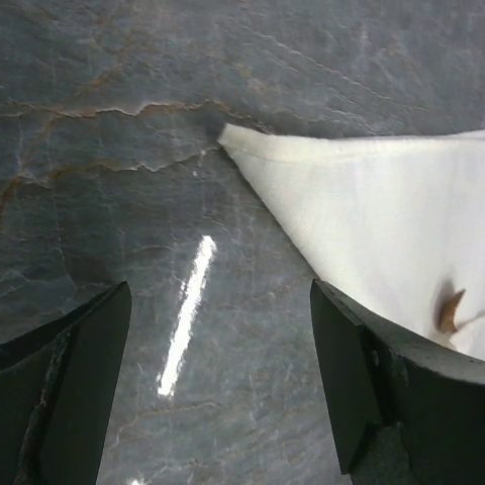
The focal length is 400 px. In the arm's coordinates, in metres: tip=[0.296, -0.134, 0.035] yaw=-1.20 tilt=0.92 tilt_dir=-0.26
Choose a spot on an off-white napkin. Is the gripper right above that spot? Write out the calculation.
Off-white napkin: pixel (405, 221)
Going straight down, the gripper lands at: (179, 277)
Gap right in the picture ≈ 0.183 m
Gap up in the picture ≈ 0.009 m
Picture right, in the arm's axes = (cos(yaw), sin(yaw)) = (cos(-1.20), sin(-1.20)) = (0.362, -0.932)
Picture up, in the arm's axes = (-sin(yaw), cos(yaw)) = (0.932, 0.362)
Move = gap right × picture right + gap up × picture up = 0.183 × (0.362, -0.932) + 0.009 × (0.932, 0.362) = (0.075, -0.167) m
Target = tip + move = (0.296, -0.134) + (0.075, -0.167) = (0.371, -0.301) m
Length of the move = √(0.075² + (-0.167)²) = 0.183 m
Lined up (within 0.02 m)? 0.183 ≥ 0.02, so no
